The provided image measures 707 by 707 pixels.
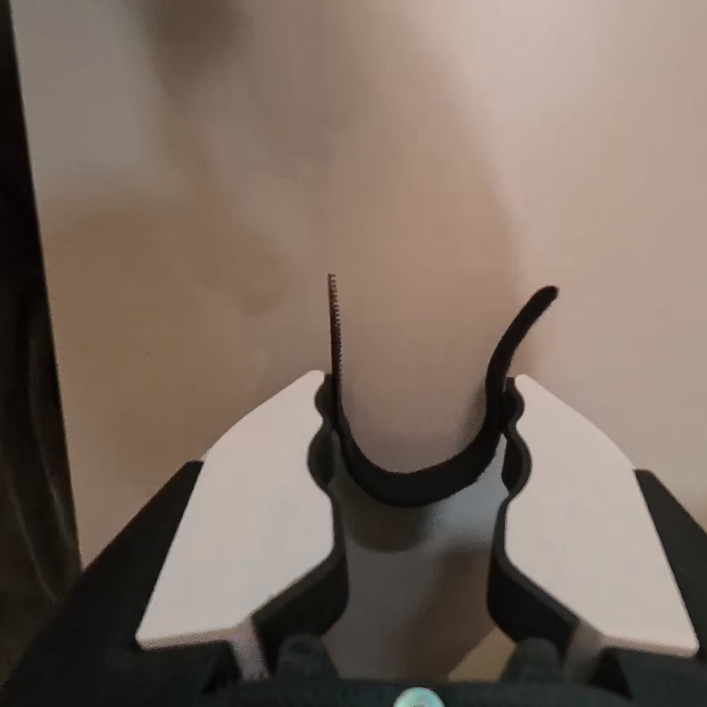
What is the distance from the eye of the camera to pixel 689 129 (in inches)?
5.84

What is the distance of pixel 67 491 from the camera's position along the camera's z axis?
0.23 meters

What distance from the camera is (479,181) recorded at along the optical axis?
15.8 centimetres

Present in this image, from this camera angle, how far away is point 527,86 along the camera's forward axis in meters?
0.16

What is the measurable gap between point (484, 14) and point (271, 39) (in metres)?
0.07

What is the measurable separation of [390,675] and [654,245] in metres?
0.18

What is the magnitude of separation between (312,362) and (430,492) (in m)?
0.06

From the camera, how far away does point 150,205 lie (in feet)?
0.57

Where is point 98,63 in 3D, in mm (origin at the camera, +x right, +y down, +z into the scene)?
(-81, -93, 177)

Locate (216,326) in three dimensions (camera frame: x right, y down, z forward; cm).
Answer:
(-4.5, -0.8, 16.8)

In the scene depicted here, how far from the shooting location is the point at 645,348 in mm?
147

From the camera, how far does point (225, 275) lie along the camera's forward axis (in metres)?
0.17

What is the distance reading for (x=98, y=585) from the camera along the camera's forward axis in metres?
0.07

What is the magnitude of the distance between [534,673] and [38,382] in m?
0.26

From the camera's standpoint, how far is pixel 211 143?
17.1 centimetres

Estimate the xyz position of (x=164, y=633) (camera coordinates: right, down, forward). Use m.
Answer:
(-0.025, 0.038, 0.063)
